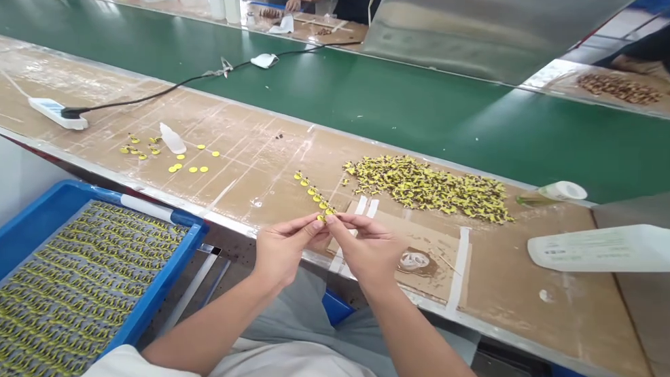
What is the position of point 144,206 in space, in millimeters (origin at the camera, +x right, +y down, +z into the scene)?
(-477, 61, 432)

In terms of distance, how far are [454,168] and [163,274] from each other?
2.466ft

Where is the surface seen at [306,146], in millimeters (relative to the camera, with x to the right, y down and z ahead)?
(-74, -142, 543)

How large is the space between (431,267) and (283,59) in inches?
45.90

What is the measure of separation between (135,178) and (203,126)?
0.243 metres

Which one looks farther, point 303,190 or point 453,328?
point 453,328

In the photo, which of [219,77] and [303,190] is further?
[219,77]

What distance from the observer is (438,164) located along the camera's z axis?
2.031ft

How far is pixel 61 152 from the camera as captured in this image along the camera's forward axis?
13.12 inches

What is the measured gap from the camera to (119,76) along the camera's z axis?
19.29 inches

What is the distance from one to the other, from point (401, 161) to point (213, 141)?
471 mm

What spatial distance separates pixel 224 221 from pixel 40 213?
0.539 m

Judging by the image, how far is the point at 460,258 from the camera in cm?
48.2

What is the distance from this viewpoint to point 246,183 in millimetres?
435

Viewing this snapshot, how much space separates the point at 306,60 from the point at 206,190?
3.128 ft

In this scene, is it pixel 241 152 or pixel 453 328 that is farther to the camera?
pixel 453 328

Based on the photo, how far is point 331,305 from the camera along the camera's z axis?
64.3 centimetres

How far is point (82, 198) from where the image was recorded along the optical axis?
1.495 feet

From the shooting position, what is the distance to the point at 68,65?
459 mm

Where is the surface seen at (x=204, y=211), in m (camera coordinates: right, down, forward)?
(-0.256, 0.061, 0.371)

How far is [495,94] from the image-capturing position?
0.965 m
